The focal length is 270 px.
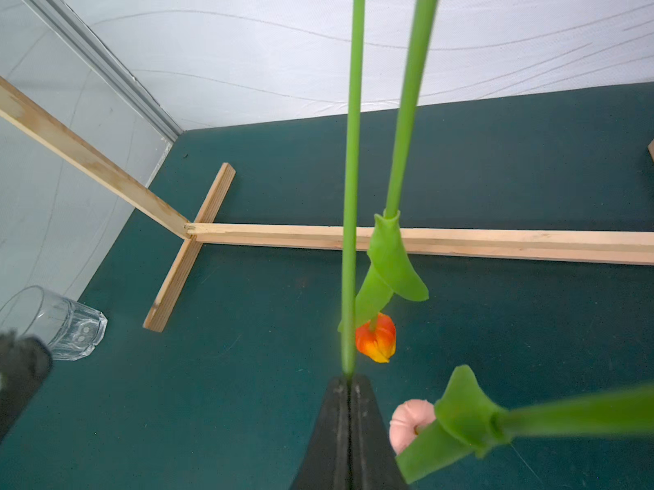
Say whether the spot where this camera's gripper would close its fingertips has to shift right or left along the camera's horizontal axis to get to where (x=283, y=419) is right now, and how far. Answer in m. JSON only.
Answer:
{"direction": "left", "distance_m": 0.050}

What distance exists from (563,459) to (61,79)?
80.8 cm

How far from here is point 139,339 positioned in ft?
1.34

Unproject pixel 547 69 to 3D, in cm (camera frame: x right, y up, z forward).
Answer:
(31.2, 23.1, 36.5)

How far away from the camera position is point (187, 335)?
15.10 inches

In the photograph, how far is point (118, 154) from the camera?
57.1 centimetres

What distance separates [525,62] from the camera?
1.211 feet

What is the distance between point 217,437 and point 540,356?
33.3 centimetres

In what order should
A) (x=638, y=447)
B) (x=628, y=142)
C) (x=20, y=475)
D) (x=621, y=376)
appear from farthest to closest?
(x=20, y=475)
(x=628, y=142)
(x=621, y=376)
(x=638, y=447)

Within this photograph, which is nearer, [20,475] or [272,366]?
[272,366]

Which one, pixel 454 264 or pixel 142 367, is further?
pixel 142 367

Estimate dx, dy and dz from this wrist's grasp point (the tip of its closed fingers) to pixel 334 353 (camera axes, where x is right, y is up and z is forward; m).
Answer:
(0.003, -0.063, 0.210)

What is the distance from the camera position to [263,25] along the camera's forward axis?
436mm

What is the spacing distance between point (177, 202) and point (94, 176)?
0.758 feet

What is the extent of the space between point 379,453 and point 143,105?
2.404 feet

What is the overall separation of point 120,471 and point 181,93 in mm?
604

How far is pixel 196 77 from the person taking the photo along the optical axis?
55.1 cm

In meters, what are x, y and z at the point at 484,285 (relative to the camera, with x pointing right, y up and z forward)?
(0.169, -0.040, 0.286)

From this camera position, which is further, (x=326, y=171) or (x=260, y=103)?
(x=260, y=103)

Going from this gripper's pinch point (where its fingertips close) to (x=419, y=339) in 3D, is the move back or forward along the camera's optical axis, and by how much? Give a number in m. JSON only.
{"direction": "forward", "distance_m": 0.187}

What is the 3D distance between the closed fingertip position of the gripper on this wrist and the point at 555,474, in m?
0.23

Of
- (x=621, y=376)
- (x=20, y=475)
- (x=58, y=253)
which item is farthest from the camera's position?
(x=58, y=253)

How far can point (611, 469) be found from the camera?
0.20m

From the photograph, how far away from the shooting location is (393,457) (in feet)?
0.20

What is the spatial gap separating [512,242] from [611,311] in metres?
0.10

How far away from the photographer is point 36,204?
469mm

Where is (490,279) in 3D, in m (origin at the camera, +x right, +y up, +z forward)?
(0.176, -0.034, 0.287)
